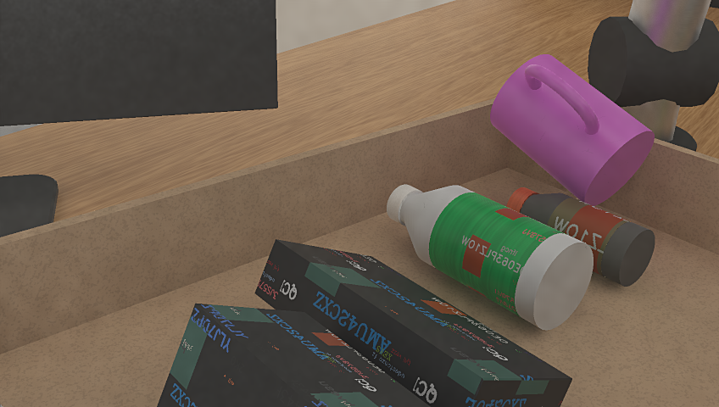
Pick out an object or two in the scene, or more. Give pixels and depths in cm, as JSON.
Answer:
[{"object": "mug", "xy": [568, 135], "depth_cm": 57.4}, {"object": "box", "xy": [408, 330], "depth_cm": 37.9}, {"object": "bottle", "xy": [496, 251], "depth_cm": 49.7}]

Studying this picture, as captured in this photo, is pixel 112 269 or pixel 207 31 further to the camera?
pixel 207 31

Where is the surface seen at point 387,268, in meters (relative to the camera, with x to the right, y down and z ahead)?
(0.019, 0.043, 0.503)

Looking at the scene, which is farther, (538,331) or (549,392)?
(538,331)

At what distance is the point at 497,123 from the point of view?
24.65 inches

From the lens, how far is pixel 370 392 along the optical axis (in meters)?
0.33

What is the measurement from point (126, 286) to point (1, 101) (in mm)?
182

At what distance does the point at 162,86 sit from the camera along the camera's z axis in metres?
0.60

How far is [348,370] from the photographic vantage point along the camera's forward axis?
0.35 metres

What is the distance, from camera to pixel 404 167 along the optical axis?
0.65m

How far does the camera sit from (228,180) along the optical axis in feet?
1.74

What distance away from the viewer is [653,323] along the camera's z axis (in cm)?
51.4

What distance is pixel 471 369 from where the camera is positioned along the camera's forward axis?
0.35 m

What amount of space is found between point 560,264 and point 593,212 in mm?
100

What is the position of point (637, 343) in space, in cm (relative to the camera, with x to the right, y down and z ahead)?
(17.9, 9.1, 49.3)

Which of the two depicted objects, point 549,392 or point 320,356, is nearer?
point 320,356

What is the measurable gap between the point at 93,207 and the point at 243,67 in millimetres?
181

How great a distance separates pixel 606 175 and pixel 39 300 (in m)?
0.41
